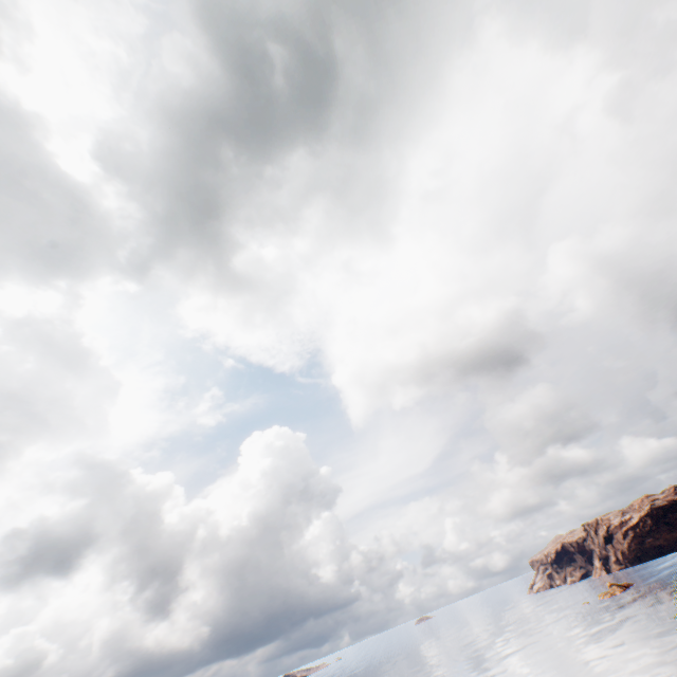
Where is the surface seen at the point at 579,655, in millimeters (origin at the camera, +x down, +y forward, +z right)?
(46504, 49688, 35325)

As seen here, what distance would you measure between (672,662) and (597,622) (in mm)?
34986

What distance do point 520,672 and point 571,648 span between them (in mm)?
9094

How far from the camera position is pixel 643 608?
59.3 metres

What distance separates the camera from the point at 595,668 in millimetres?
42750

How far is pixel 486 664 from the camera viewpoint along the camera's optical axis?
215 ft

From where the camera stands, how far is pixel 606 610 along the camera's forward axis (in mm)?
68312

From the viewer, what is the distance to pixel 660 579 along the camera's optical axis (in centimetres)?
7625

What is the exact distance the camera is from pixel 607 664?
138 feet

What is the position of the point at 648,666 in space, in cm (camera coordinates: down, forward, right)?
(3605, 3716, 3408)

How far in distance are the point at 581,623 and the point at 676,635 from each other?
31307mm

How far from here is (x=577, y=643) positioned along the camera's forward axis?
5544 centimetres

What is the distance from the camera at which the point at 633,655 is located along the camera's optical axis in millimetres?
41938

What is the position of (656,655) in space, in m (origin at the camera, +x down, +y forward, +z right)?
(36.74, 39.25, 36.86)

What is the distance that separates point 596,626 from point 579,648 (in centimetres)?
1243

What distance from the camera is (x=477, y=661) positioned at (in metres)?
70.8

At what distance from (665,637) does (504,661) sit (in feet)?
102
